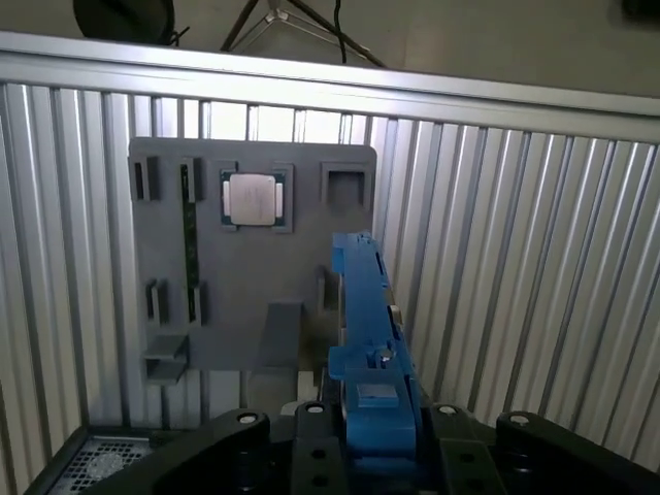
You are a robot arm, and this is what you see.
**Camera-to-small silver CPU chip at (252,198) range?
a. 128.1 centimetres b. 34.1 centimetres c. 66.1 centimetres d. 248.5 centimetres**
b

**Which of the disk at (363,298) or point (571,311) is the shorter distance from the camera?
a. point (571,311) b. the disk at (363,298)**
b

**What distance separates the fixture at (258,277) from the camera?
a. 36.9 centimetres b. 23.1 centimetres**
a

